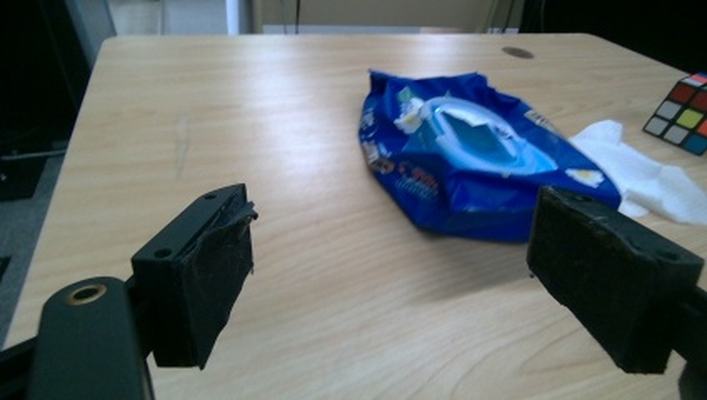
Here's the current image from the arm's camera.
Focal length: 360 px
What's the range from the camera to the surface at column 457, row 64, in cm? Roughly 47.3 cm.
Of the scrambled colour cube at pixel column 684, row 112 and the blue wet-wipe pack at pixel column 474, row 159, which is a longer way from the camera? The scrambled colour cube is the more distant one.
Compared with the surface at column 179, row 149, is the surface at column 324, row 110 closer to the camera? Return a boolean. false
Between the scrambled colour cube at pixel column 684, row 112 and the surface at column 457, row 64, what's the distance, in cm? About 24.2 cm apart.
